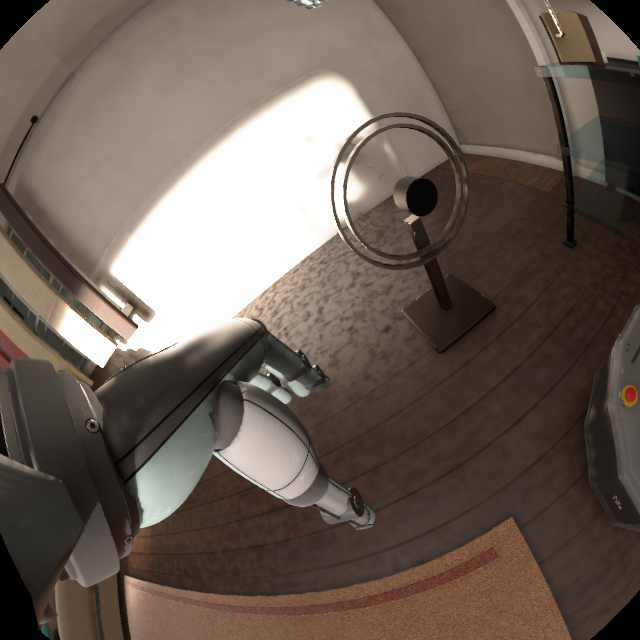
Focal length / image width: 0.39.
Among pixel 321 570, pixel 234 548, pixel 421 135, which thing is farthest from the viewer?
pixel 421 135

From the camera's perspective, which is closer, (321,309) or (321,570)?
(321,570)

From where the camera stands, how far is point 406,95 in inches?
54.80

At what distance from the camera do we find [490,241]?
3.286 feet

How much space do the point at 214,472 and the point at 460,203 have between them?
1604mm

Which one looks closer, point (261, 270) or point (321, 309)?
point (321, 309)

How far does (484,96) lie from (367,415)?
222.8 cm

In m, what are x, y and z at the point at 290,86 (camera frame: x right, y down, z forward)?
(-0.208, -1.648, 1.232)

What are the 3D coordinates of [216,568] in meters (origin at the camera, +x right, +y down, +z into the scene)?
(-0.479, 1.151, 0.687)

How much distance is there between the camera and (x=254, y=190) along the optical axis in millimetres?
1634

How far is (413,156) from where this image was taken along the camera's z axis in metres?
1.726

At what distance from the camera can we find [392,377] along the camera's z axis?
3.013 feet

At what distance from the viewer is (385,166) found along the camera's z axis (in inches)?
68.56

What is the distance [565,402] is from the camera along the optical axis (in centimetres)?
46.5

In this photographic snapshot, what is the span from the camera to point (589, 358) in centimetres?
46.5

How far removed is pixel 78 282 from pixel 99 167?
89.2cm

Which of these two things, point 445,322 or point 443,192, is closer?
point 445,322

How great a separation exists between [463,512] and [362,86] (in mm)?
2456

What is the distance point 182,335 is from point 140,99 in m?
2.075

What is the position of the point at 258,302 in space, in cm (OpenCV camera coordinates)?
(-50.5, -14.4, 202.9)

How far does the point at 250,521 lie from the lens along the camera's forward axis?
2.654ft

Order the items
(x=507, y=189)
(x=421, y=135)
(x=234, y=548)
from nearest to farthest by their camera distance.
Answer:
(x=234, y=548) → (x=507, y=189) → (x=421, y=135)

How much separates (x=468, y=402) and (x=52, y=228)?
300.9cm
